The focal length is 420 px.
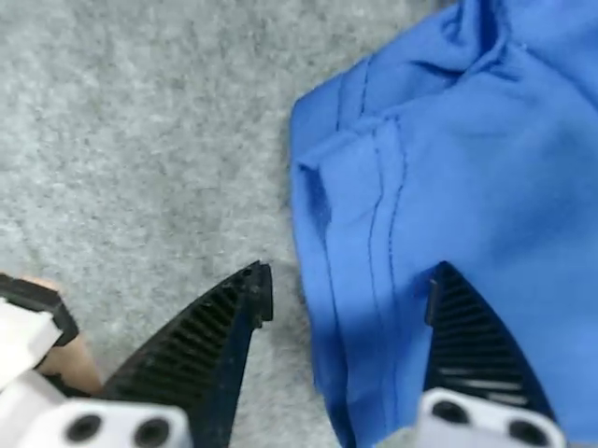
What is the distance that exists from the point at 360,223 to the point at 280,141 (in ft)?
0.093

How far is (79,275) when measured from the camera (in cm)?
13.2

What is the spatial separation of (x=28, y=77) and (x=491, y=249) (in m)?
0.122

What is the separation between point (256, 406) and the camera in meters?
0.155

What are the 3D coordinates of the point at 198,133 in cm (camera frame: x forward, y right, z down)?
(10.6, -2.4, -2.1)

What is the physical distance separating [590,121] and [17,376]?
166 mm

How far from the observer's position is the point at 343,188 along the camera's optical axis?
10.1cm

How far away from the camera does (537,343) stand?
12.0cm

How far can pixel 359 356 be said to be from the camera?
0.122 m

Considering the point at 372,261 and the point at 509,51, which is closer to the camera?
the point at 509,51

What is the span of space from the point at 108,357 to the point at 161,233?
0.059 metres

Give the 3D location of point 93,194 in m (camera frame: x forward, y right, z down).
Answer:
(0.117, -0.055, -0.007)

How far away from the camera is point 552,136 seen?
0.307 feet

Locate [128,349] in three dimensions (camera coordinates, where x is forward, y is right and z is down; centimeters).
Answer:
(14.6, -5.7, 4.5)

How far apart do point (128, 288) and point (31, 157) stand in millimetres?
47

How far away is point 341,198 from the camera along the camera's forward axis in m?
0.102

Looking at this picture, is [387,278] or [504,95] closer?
[504,95]

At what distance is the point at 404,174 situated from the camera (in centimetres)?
10.1

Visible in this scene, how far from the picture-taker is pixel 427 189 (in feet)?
0.338

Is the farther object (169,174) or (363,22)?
(169,174)
